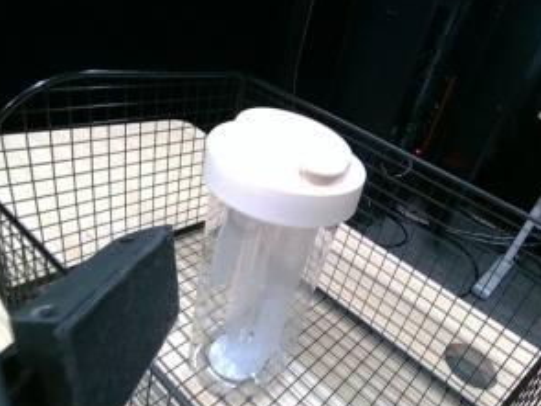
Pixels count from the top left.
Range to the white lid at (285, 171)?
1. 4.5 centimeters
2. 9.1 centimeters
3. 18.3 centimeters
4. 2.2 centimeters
3
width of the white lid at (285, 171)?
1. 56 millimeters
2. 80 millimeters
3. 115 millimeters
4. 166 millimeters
2
